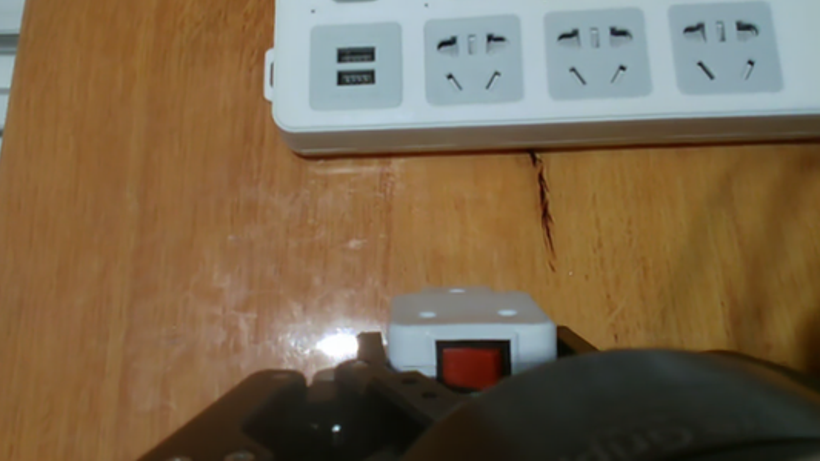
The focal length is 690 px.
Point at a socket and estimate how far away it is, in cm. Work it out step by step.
Pixel: (723, 36)
Edge pixels: (674, 50), (775, 46)
Size in the image = sqrt((775 - 674)^2 + (50 - 46)^2) = 101 px
Real size ≈ 3.3 cm
Distance from the camera = focal length * real size / size in the image = 690 * 3.3 / 101 = 22.5 cm
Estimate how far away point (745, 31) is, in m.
0.240
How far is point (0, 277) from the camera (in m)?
0.277
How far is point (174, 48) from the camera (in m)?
0.296
